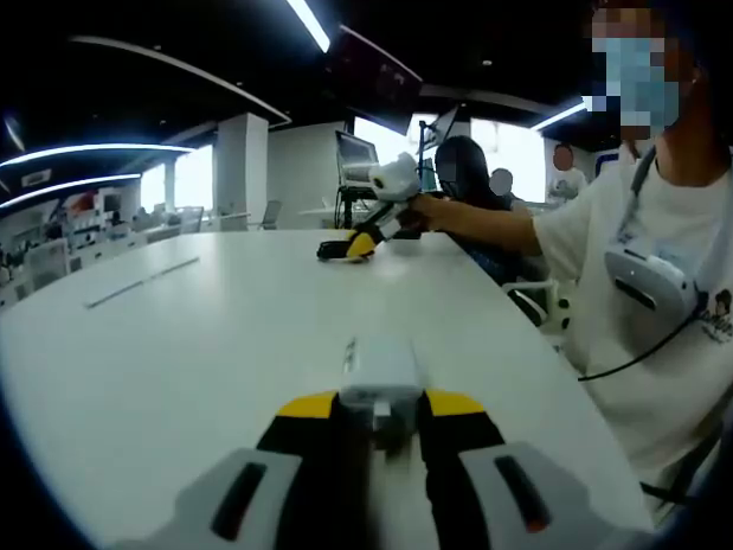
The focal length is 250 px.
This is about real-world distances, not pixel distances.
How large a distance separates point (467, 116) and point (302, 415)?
5.380m

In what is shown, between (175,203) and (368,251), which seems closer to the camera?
(368,251)

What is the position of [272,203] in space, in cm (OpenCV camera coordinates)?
(-128.0, -97.6, 315.8)

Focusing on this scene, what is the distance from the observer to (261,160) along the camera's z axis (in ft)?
13.283

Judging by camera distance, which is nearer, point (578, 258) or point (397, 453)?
point (397, 453)

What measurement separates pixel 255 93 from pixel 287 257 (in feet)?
13.594

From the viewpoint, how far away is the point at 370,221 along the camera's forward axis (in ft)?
1.433

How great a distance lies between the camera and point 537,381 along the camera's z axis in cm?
12.5

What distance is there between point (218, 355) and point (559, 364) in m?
0.257

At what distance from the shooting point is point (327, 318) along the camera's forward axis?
8.87 inches

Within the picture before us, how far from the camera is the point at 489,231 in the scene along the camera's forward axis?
43.6 centimetres

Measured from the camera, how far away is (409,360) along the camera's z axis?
123mm

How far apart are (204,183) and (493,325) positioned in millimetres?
6404

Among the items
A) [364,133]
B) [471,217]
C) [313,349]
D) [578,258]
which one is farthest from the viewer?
[364,133]

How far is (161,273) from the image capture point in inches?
14.62

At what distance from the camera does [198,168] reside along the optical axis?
4683mm

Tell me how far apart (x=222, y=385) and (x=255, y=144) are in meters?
4.823

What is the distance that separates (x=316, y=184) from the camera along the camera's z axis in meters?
4.544

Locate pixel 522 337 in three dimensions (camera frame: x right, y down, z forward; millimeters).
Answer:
(133, 53, 179)

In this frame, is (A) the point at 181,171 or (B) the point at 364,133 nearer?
(B) the point at 364,133

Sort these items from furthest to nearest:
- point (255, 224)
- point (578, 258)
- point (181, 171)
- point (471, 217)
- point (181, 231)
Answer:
point (181, 171)
point (255, 224)
point (181, 231)
point (471, 217)
point (578, 258)

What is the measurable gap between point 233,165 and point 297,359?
462.4 centimetres

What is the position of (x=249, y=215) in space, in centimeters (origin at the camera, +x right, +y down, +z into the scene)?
(-185.9, -94.6, 358.2)
